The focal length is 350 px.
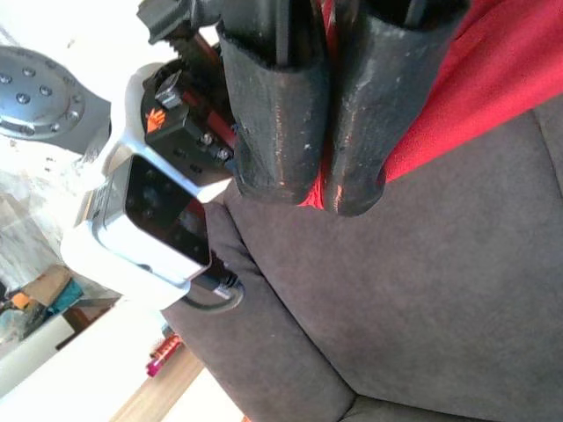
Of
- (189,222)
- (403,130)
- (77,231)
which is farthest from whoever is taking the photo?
(189,222)

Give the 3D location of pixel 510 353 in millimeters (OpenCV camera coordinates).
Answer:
(297, 182, 449)

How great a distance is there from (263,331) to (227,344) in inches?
3.16

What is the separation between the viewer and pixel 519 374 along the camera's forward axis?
46.3 cm

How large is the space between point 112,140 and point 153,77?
0.033 metres

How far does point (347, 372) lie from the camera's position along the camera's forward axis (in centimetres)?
69.7

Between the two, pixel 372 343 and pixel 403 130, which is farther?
pixel 372 343

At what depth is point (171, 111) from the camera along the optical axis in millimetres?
140

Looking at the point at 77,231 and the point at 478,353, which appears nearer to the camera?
the point at 77,231

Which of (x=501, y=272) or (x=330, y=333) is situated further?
(x=330, y=333)

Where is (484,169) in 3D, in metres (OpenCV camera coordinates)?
(0.216, -0.049, 0.370)

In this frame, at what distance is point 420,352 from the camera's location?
53.0cm

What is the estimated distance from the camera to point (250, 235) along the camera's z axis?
63.4 centimetres

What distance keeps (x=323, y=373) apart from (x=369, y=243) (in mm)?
376

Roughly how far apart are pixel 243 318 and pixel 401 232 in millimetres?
361

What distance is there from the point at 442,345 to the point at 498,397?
11.8 cm

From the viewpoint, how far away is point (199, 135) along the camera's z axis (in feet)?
0.457

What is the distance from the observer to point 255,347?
0.680m

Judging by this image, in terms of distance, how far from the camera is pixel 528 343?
0.429 m

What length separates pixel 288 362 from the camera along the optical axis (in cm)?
69.3

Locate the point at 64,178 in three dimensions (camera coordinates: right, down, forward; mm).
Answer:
(-129, -22, 202)

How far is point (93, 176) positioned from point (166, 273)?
0.172 ft

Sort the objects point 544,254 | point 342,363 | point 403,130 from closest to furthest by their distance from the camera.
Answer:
1. point 403,130
2. point 544,254
3. point 342,363
